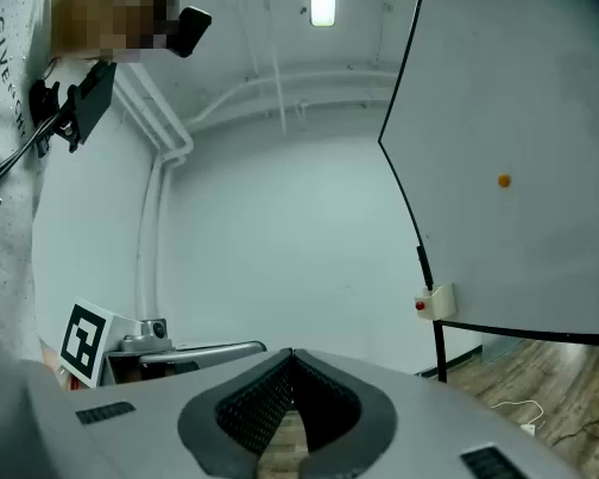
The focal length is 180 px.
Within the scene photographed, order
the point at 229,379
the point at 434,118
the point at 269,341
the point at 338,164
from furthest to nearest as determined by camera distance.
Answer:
the point at 338,164, the point at 269,341, the point at 434,118, the point at 229,379

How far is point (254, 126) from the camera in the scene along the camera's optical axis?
7.605 feet

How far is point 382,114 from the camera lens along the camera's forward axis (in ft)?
7.678

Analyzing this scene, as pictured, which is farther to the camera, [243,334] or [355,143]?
[355,143]

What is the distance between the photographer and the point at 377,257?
177.9 cm

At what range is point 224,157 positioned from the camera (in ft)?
7.145

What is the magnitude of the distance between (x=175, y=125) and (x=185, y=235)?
1384mm

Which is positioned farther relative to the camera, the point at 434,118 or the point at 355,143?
the point at 355,143

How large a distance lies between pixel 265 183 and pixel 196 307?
5.253 ft

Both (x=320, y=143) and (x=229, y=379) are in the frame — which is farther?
(x=320, y=143)

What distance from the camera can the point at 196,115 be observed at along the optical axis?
1.892m

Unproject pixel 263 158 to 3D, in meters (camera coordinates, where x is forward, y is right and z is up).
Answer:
(2.134, -0.440, 1.012)

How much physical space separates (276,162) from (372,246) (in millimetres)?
1475

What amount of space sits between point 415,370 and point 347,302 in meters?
1.141

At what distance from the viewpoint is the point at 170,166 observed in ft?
6.834

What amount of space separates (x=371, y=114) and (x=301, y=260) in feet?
7.839

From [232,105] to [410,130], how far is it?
7.510ft

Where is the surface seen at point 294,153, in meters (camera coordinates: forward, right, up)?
(2.124, -0.059, 1.055)

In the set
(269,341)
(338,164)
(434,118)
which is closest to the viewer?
(434,118)

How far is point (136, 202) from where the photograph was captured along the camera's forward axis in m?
1.677

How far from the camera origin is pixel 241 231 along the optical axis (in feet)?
6.218

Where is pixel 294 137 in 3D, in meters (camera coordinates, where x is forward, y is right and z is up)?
(2.204, -0.059, 1.335)

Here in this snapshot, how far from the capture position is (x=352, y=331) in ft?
5.318
